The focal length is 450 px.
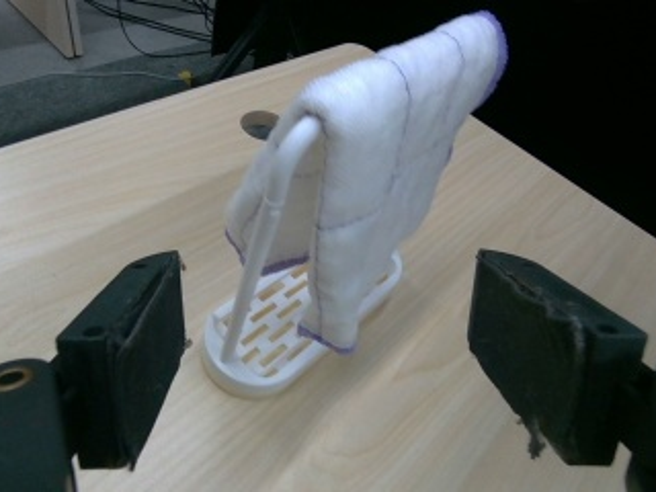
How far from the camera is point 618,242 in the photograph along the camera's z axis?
0.477 meters

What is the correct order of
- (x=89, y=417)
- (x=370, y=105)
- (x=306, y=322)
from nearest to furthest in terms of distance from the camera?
(x=89, y=417) < (x=370, y=105) < (x=306, y=322)

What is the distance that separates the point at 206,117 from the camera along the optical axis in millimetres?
432

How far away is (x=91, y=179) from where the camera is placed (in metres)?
0.345

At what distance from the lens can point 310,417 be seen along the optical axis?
274mm

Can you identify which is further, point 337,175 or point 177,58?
point 177,58

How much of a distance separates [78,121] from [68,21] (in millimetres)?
371

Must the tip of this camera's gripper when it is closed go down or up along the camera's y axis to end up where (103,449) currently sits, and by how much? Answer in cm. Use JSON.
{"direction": "down", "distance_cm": 2.3}

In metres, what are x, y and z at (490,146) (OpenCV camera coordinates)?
(0.189, -0.116, 0.534)

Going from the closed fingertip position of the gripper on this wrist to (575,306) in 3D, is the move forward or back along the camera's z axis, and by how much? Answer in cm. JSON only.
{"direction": "back", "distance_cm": 3.8}

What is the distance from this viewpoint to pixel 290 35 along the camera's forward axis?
1.380 m

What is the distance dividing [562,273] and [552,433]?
0.390 meters

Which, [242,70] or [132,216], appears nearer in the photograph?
[132,216]

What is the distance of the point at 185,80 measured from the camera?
1510 mm

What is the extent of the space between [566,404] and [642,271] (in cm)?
46.9

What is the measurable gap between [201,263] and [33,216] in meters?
0.127

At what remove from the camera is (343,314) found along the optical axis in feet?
0.660

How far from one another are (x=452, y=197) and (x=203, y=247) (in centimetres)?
25.2

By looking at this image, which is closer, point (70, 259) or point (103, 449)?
point (103, 449)

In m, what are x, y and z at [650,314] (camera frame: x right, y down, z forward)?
(0.288, 0.062, 0.420)

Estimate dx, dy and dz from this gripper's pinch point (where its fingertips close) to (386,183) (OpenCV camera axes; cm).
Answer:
(2.2, -3.2, 6.0)

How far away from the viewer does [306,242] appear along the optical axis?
0.693ft

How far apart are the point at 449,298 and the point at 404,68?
24.3 cm

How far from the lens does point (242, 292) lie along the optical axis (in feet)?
0.639

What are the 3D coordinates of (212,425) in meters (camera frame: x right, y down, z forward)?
(-0.068, 0.104, 0.254)

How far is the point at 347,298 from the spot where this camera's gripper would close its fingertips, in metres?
0.084

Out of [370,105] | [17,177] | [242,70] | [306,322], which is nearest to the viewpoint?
[370,105]
